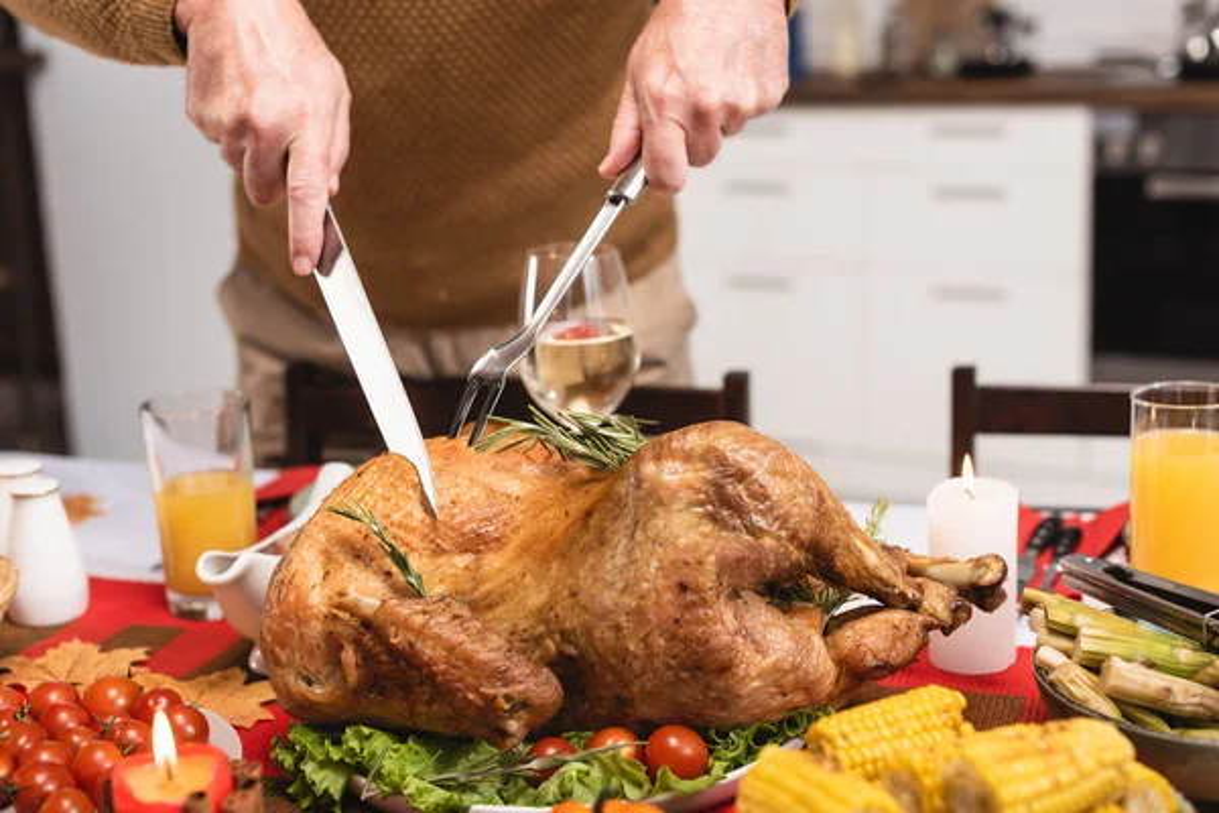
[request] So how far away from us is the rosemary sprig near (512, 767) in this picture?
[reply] Roughly 123 centimeters.
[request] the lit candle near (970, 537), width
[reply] 5 centimeters
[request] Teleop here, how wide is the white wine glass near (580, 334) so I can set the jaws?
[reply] 7 centimeters or so.
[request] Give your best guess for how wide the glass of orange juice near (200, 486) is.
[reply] Looks like 7 centimeters.
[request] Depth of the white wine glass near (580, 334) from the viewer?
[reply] It's 158 centimeters away.
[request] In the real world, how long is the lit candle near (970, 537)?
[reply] Best guess, 13 centimeters.
